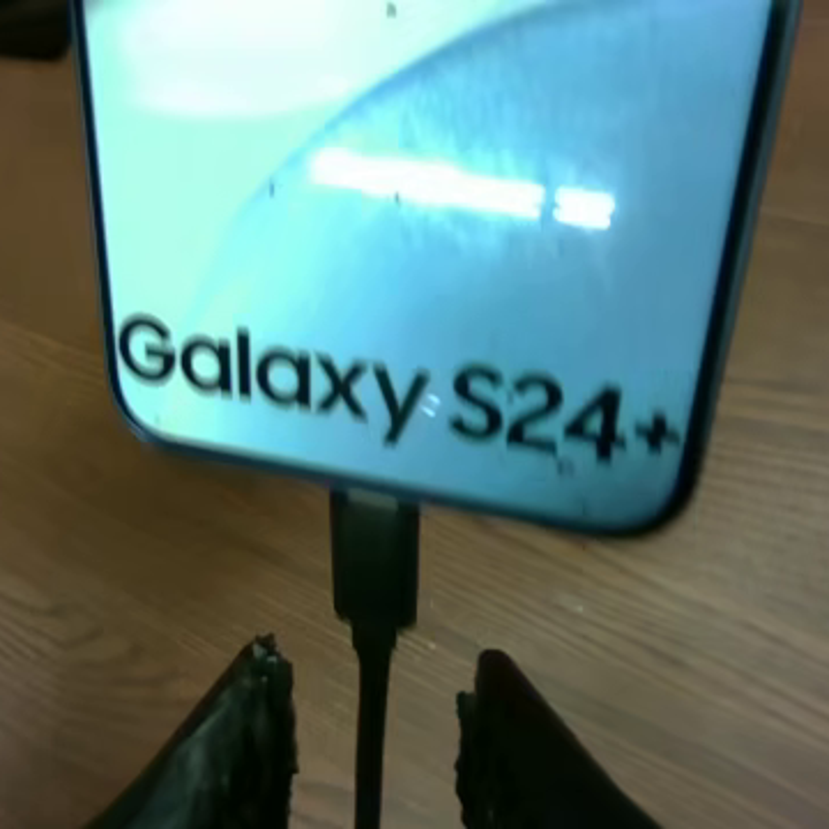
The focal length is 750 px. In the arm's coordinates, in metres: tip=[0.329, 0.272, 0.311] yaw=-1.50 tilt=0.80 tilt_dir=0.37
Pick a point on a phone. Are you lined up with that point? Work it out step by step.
Phone: at (427, 187)
Where the gripper would land, going straight down: (572, 668)
Error right in the image ≈ 0.013 m, after correcting for the viewing angle (in raw pixels, the point is left of the landing spot)
Error up in the image ≈ 0.048 m
Image right, in the arm's axes = (cos(yaw), sin(yaw)) = (cos(-1.50), sin(-1.50)) = (0.071, -0.997)
Image up, in the arm's axes = (-sin(yaw), cos(yaw)) = (0.997, 0.071)
Move = error right * image right + error up * image up = 0.013 * (0.071, -0.997) + 0.048 * (0.997, 0.071) = (0.049, -0.010) m
Target = tip + move = (0.329, 0.272) + (0.049, -0.010) = (0.378, 0.262) m
Distance to move = sqrt(0.049^2 + (-0.010)^2) = 0.050 m
Lined up (within 0.02 m)? 0.050 >= 0.02, so no
